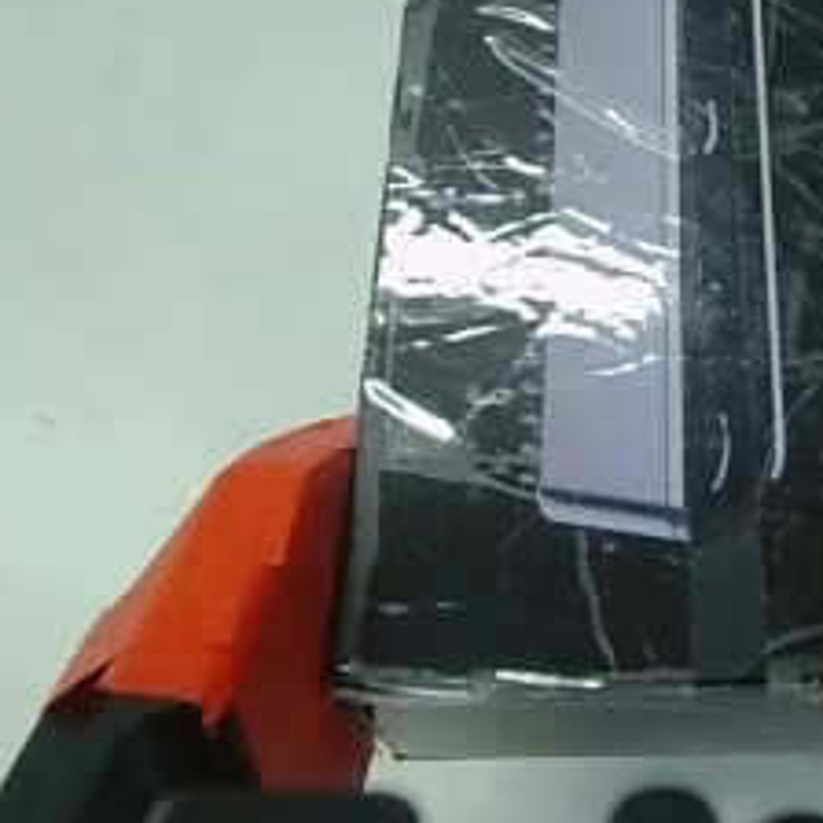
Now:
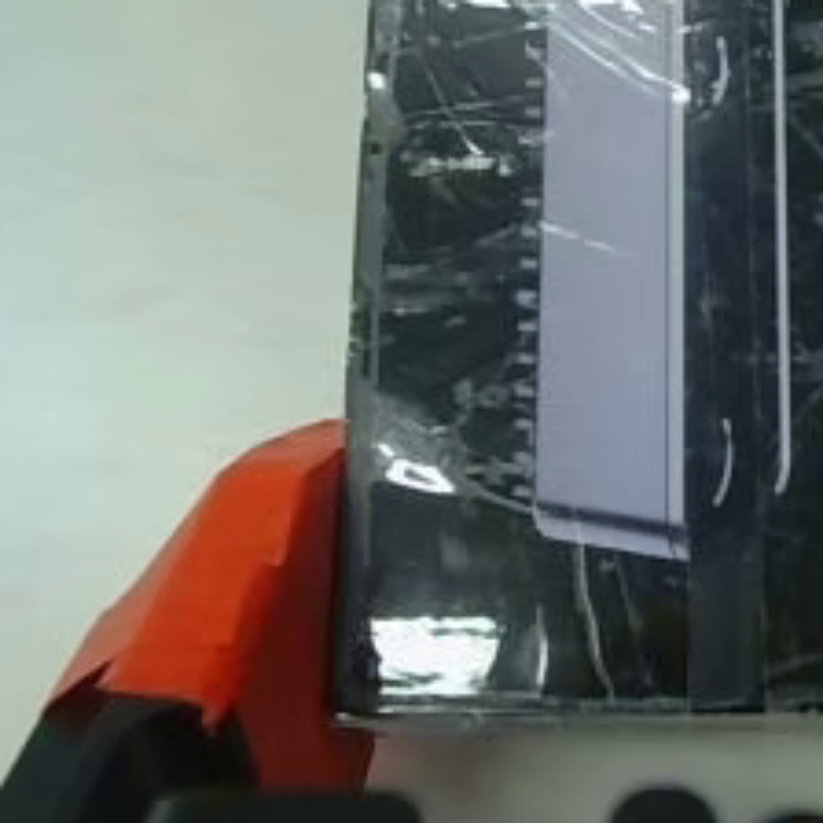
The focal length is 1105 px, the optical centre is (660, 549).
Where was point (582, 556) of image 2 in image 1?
moved
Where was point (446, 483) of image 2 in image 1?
moved
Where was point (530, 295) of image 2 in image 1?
moved
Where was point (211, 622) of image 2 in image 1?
on the gripper
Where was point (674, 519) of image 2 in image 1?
moved
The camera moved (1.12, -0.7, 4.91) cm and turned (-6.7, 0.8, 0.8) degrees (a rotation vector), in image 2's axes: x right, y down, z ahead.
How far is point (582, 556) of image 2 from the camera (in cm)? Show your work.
In image 1: it moved, so can't triangulate
Depth ~ 10.4 cm
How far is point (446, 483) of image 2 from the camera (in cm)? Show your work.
In image 1: it moved, so can't triangulate
Depth ~ 10.6 cm
